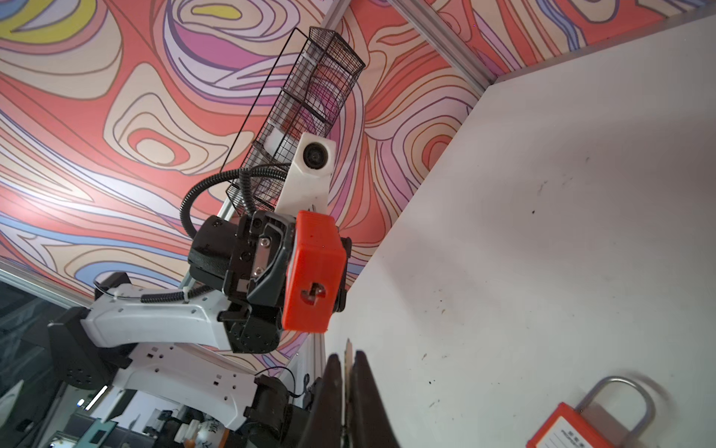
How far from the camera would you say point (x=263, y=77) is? I'd say 584 millimetres.
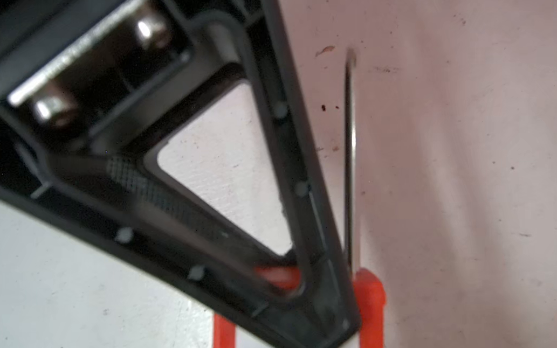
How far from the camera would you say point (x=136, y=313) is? I'd say 186 millimetres.
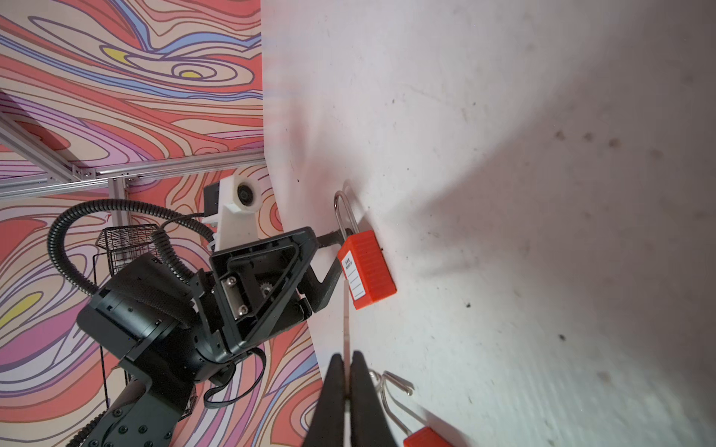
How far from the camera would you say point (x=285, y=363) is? I'd say 650 millimetres.
